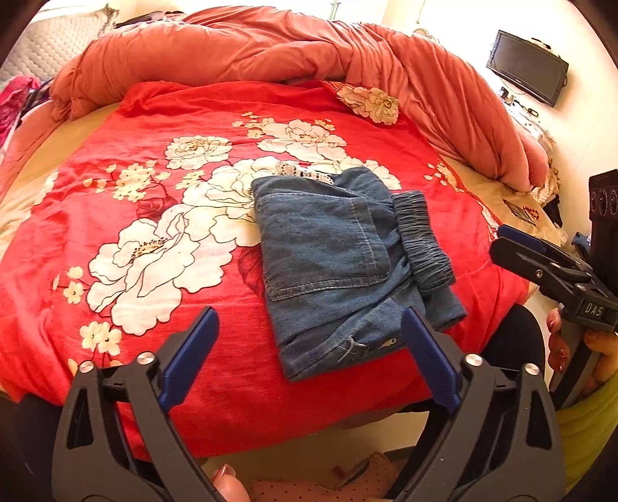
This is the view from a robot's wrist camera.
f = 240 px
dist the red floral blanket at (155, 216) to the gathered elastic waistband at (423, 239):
0.274 m
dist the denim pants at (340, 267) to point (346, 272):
0.006 m
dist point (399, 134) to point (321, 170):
0.326 m
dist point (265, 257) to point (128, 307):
0.125 m
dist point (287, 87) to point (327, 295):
0.576 m
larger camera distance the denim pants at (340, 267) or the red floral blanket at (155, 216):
the red floral blanket
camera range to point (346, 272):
0.171 m
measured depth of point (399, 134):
0.525 m
